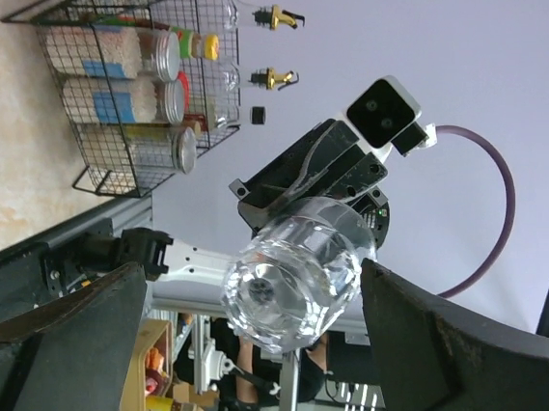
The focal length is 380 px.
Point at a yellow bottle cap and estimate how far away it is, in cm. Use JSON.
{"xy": [211, 41], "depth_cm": 50.5}
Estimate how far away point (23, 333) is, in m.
0.078
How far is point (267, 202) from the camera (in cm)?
25.6
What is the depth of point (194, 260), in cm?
60.4
